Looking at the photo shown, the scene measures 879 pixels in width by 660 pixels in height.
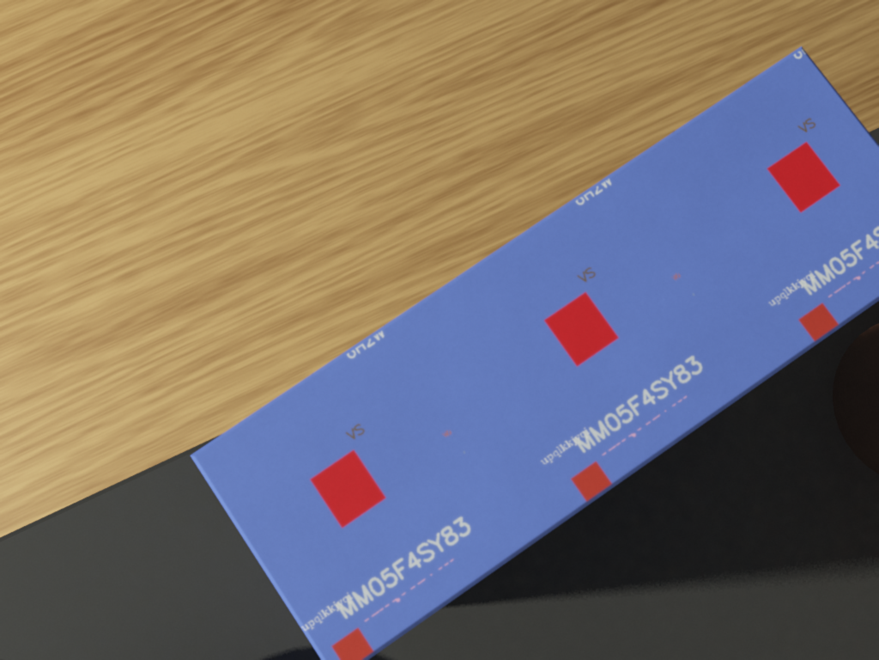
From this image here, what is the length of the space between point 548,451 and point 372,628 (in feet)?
0.163

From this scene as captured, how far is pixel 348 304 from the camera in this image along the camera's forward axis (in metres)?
1.308

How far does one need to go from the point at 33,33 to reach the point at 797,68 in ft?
4.223

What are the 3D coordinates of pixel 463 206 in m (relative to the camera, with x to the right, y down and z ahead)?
(0.027, -0.143, 1.329)

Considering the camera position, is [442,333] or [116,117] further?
[116,117]

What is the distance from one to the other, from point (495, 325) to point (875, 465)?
24.8cm

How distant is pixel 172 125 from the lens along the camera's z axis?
1346 mm

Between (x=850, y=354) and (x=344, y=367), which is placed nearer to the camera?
(x=344, y=367)

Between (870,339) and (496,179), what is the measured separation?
93.9 cm

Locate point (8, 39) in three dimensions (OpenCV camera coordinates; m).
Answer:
(-0.515, -0.347, 1.365)

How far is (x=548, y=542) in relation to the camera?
0.430 metres

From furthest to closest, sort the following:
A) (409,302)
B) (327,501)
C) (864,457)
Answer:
1. (409,302)
2. (864,457)
3. (327,501)

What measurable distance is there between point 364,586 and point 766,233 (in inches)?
4.36

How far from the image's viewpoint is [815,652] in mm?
423

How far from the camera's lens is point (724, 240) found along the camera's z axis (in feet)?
0.788

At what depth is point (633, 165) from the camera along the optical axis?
24.3 cm

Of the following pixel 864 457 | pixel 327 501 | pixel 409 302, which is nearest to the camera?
pixel 327 501

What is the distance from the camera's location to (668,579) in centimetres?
42.7

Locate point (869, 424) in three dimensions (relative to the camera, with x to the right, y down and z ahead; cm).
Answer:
(15.3, 3.4, 40.8)

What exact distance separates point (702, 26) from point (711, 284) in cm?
121.1

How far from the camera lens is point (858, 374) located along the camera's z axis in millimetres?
413

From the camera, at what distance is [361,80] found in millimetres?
1356
